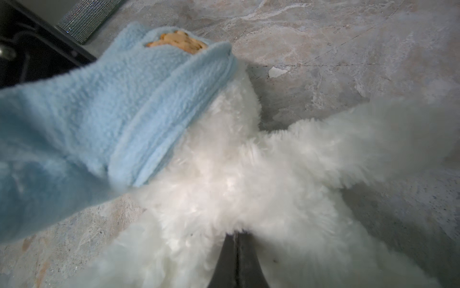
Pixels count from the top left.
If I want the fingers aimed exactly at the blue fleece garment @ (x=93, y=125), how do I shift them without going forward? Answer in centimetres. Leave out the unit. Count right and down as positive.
-6.0, -6.2

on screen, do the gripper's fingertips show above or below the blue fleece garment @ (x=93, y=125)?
below

